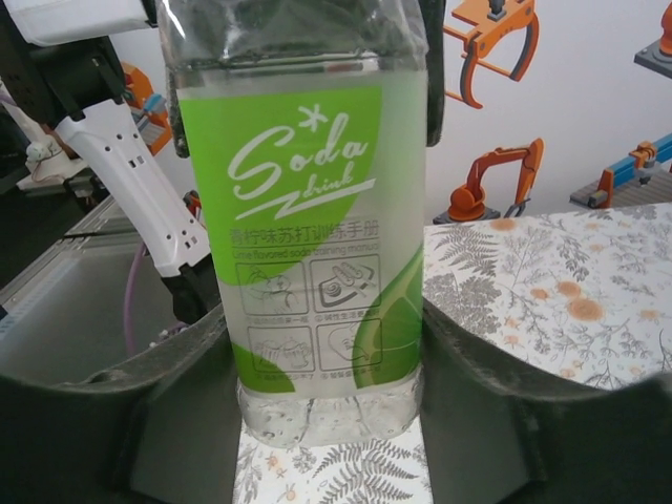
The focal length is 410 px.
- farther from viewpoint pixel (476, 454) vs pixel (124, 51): Pixel (124, 51).
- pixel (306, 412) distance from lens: 10.7 cm.
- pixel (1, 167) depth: 126.8 cm.
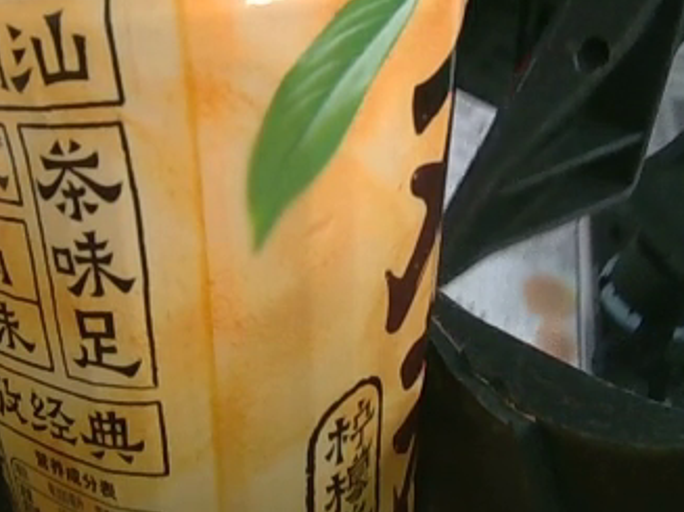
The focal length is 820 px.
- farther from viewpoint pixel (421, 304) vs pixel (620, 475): Pixel (421, 304).
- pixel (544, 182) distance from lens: 23.9 cm.
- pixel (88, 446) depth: 7.8 cm.
